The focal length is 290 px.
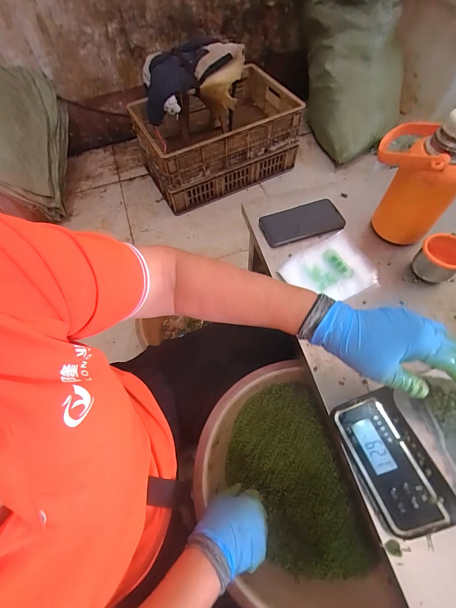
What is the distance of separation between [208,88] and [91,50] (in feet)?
2.60

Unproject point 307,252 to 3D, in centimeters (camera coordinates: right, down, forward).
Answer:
(14.4, -9.3, 54.6)

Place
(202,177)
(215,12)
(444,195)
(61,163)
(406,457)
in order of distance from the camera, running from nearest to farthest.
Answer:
(406,457) < (444,195) < (202,177) < (61,163) < (215,12)

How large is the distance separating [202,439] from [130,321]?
0.59 m

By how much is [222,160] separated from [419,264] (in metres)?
0.92

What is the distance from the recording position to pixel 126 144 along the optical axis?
1657 millimetres

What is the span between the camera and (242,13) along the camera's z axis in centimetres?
164.7

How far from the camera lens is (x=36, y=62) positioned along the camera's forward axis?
1.31 m

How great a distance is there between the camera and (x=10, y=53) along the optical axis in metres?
1.29

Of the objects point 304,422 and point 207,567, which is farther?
point 304,422

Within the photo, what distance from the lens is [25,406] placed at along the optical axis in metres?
0.18

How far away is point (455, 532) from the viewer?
0.34 meters

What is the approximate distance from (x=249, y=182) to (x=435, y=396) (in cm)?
123.9

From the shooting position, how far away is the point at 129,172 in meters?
1.52

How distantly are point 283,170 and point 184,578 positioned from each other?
1.50 meters

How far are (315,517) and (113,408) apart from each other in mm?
417

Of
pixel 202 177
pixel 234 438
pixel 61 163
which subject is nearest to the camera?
pixel 234 438

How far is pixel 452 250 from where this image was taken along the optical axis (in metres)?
0.49

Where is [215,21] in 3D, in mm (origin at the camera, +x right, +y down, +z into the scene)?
(-70, -1436, 1546)

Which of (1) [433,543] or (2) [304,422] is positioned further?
(2) [304,422]

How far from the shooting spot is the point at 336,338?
0.30 metres

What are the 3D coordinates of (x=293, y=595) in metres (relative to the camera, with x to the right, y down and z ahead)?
(0.096, 0.427, 0.411)

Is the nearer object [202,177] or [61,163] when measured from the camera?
[202,177]
